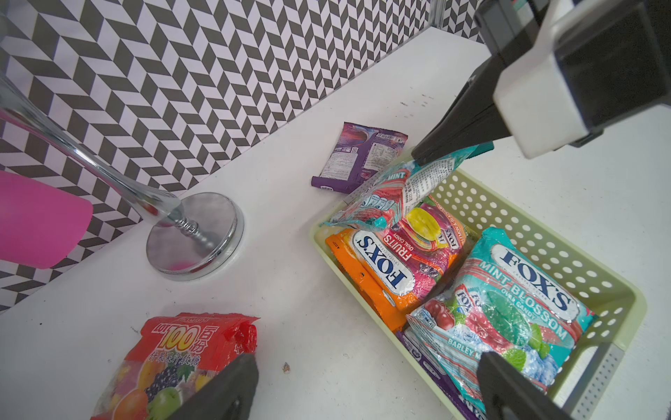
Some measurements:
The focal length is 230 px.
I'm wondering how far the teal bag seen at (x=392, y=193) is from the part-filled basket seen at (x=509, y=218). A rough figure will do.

As the crow flies, the part-filled basket seen at (x=509, y=218) to the teal bag seen at (x=392, y=193) is 19 cm.

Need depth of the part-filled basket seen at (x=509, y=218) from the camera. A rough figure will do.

From the viewpoint of this photo, the part-filled basket seen at (x=509, y=218) is 30 cm away.

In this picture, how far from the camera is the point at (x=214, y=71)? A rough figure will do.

From the viewpoint of this photo, the point at (x=214, y=71) is 41 cm away.

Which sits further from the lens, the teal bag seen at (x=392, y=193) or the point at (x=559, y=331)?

Comparing how far the point at (x=559, y=331) and the teal bag seen at (x=392, y=193) are from the camera, the farther is the point at (x=559, y=331).

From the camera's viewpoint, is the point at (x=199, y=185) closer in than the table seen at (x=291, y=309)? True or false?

false

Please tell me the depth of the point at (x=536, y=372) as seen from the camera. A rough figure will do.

The estimated depth of the point at (x=536, y=372) from the camera is 22 cm.

